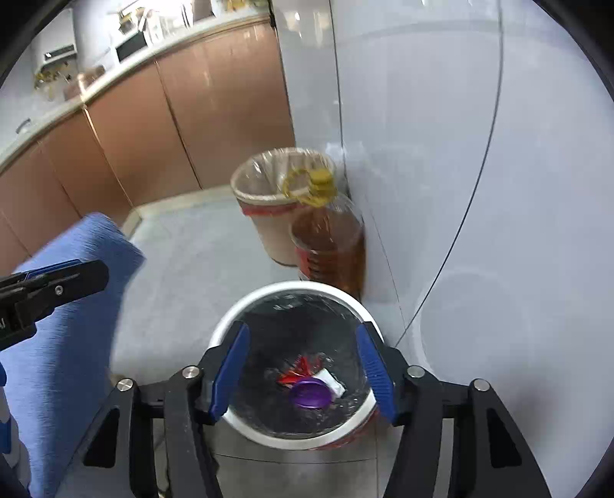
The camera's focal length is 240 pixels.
I'm trying to tell which is farther from the camera, the red wrapper @ (295, 372) or the beige bin @ (268, 199).
=> The beige bin
Need depth of the large oil bottle @ (329, 245) from the camera.
=> 48.9 cm
Tell me the distance from the viewpoint to the spot at (292, 184).
=> 48.8 cm
Please tell me the depth of the spot at (270, 69) as seen from the camera.
=> 58.9 cm
the camera and the spot at (441, 232) more than 40 cm apart?
=> Nope
What distance is the spot at (216, 218) from the camera at?
=> 96.3 cm
Please identify which of the spot at (393, 203) and the spot at (382, 320) is nearest the camera.
=> The spot at (393, 203)
Estimate the distance that separates the spot at (441, 232) and the spot at (292, 184).
=> 37.9 cm
